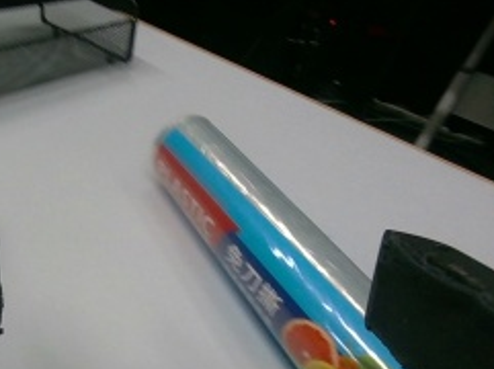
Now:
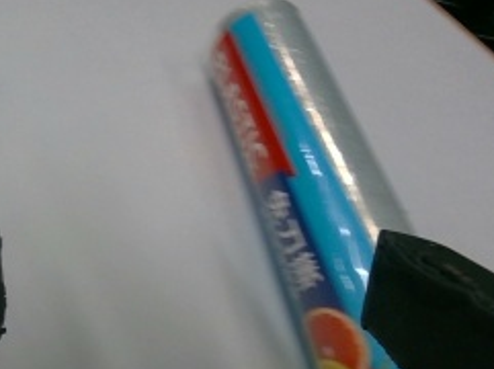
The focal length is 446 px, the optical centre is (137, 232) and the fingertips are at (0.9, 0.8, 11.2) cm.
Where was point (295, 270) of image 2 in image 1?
[262, 302]
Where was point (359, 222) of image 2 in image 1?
[300, 253]
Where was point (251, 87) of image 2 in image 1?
[189, 177]
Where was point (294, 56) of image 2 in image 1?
[214, 150]
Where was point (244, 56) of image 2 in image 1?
[179, 157]
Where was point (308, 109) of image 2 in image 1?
[236, 183]
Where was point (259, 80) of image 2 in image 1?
[194, 171]
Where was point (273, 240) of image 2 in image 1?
[240, 285]
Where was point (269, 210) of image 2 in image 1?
[229, 263]
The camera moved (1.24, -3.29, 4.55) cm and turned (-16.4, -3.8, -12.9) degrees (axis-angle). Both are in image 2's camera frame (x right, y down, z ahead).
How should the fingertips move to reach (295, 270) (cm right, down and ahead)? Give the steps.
Same point in image 1: (262, 302)
Lens distortion: small
Without the rotation = (262, 302) rotated by (16.4, 3.8, 12.9) degrees = (288, 204)
Disparity in y = 204 − 270 = -66 px
Pixels from centre = 204 − 232 = -28 px
Depth = (focal length × move down − pixels from centre × move ahead) ÷ disparity = (446 × (-3.29) − (-28) × 4.55) ÷ (-66) = (-1467.34 − (-127.4)) ÷ (-66) = -1339.94 ÷ (-66) = 20.3 cm
Right of the camera = (x − centre x) × depth ÷ focal length = (295 − 137) × 20.3 ÷ 446 = 7.2 cm
Down from the camera = (y − centre y) × depth ÷ focal length = (270 − 232) × 20.3 ÷ 446 = 1.7 cm
Offset = (right, down, depth) − fingertips = (7.2, 1.7, 20.3) − (0.9, 0.8, 11.2) = (6.3, 0.9, 9.1) cm
Between the fingers? no
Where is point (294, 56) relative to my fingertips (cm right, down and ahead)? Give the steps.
Same point in image 1: (214, 150)
Lens distortion: small
Without the rotation = (214, 150) rotated by (16.4, 3.8, 12.9) degrees = (288, 31)
Disparity in y = 31 − 56 = -25 px
Pixels from centre = 31 − 232 = -201 px
Depth = (focal length × move down − pixels from centre × move ahead) ÷ disparity = (446 × (-3.29) − (-201) × 4.55) ÷ (-25) = (-1467.34 − (-914.55)) ÷ (-25) = -552.79 ÷ (-25) = 22.1 cm
Right of the camera = (x − centre x) × depth ÷ focal length = (294 − 137) × 22.1 ÷ 446 = 7.8 cm
Down from the camera = (y − centre y) × depth ÷ focal length = (56 − 232) × 22.1 ÷ 446 = -8.7 cm
Offset = (right, down, depth) − fingertips = (7.8, -8.7, 22.1) − (0.9, 0.8, 11.2) = (6.9, -9.5, 10.9) cm
Between the fingers? no
